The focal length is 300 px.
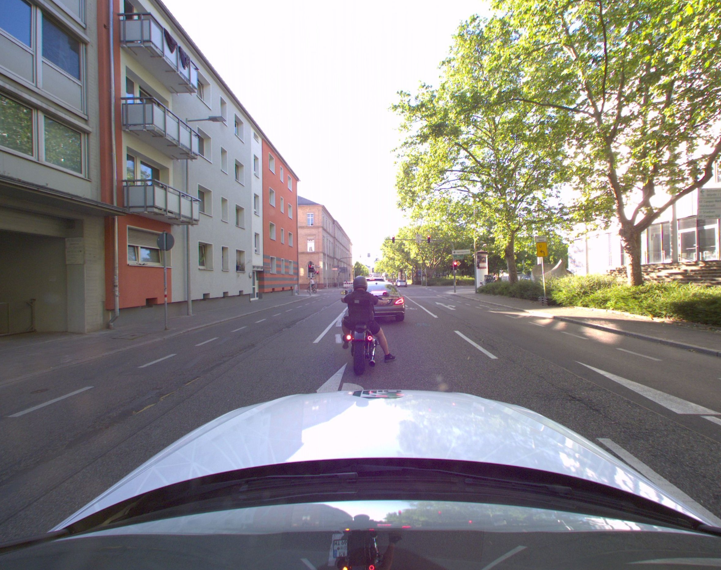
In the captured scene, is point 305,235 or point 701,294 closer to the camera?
point 701,294

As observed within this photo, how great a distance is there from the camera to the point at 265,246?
75.3ft

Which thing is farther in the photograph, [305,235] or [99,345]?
[305,235]

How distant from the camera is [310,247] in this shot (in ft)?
163

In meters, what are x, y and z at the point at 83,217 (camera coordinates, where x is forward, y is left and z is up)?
(9.16, 8.20, 1.99)

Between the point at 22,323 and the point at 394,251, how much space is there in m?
68.6

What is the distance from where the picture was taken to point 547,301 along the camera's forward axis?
46.9 feet

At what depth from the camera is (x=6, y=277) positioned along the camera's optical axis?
31.5 feet

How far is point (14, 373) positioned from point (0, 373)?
0.17 metres

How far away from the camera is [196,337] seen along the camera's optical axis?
29.2 ft

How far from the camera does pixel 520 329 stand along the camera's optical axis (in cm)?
874

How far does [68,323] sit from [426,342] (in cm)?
1054

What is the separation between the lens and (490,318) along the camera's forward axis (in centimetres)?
1118

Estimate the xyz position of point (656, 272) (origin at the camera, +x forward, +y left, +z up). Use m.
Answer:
(16.85, -17.57, 0.76)

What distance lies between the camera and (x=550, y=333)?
26.1 ft

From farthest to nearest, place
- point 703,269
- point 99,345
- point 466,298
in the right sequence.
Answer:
point 466,298 → point 703,269 → point 99,345

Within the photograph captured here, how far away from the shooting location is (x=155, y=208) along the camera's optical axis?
10.4 meters

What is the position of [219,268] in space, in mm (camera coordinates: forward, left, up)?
(16367, 7570, 908)

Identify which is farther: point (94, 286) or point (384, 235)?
point (384, 235)

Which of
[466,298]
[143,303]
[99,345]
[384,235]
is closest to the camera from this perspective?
[99,345]

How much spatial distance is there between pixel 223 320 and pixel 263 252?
1110cm

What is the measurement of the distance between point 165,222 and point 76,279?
12.6 feet

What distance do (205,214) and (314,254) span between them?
33845 mm
